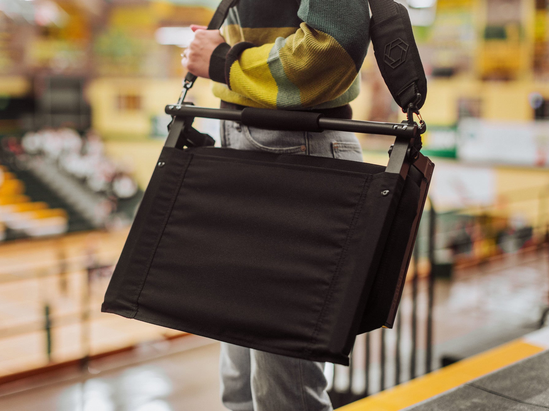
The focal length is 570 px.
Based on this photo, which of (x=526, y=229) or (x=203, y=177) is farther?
(x=526, y=229)

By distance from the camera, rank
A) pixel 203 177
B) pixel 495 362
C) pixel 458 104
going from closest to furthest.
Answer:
pixel 203 177, pixel 495 362, pixel 458 104

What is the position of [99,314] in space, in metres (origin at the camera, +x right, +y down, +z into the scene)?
(-2.62, 1.63, 8.44)

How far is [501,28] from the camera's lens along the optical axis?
10.2 meters

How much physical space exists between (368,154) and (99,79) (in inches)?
398

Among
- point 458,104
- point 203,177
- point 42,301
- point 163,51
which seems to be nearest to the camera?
point 203,177

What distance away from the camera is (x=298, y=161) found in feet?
3.31

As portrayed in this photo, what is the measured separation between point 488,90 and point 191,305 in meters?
11.3

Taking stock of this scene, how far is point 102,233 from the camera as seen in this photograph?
49.3 feet

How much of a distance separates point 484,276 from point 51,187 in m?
12.1

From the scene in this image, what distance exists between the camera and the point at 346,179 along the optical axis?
3.13ft

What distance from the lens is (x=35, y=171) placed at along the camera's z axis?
1579cm

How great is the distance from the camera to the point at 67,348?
257 inches

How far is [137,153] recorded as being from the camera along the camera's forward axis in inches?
679

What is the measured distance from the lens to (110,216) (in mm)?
15513

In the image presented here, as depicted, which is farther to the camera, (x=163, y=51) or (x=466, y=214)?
(x=163, y=51)

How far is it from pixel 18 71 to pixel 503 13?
14.0 meters

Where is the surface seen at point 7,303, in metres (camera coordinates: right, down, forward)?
(-4.19, 1.54, 8.85)

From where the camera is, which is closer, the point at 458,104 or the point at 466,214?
the point at 466,214

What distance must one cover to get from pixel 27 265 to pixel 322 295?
39.6 ft

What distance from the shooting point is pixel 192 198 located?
107cm

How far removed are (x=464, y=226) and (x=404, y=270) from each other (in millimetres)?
10069

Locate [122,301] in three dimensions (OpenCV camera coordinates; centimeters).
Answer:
(-28, 18, 106)
